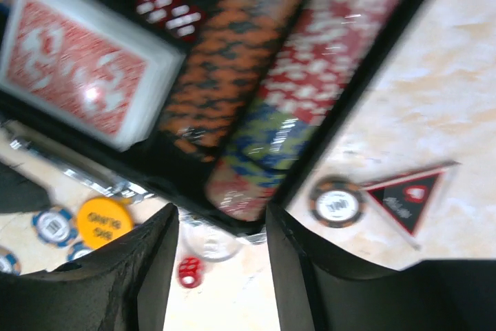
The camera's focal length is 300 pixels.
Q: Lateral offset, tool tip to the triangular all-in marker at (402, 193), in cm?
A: Maybe 12.8 centimeters to the right.
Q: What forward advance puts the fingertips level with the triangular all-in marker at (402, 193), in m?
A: Close to 0.043 meters.
